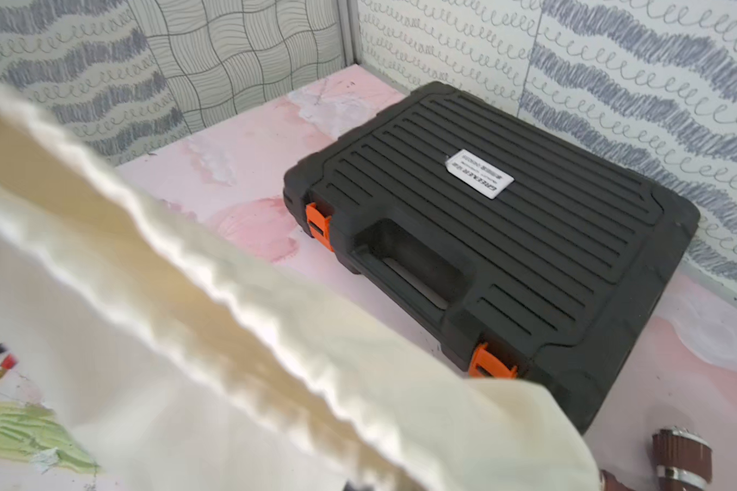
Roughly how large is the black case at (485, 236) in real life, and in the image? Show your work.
Real size ≈ 35.6 cm
Endpoints: (322, 150), (645, 321)
Size in pixels = √((645 − 322)² + (321 − 150)²) = 365 px
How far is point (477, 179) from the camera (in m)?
0.393
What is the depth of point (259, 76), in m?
0.664
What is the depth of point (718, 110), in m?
0.344
